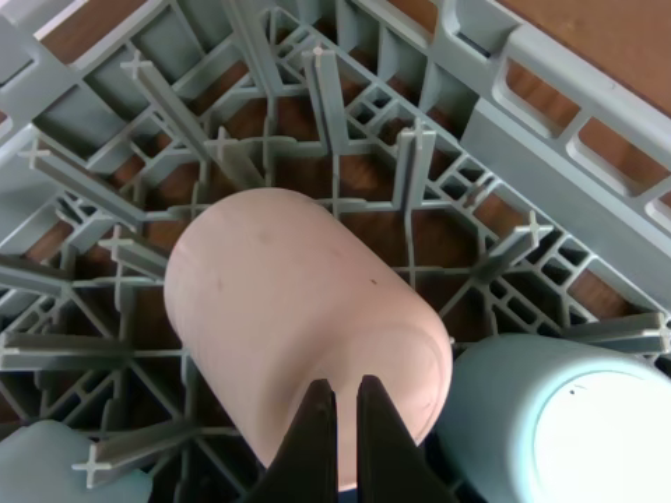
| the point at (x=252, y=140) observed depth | 0.25 meters |
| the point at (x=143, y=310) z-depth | 0.24 meters |
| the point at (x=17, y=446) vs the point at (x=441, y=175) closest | the point at (x=17, y=446) |
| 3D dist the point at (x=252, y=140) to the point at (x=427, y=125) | 0.10 meters |
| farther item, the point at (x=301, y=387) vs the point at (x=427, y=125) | the point at (x=427, y=125) |
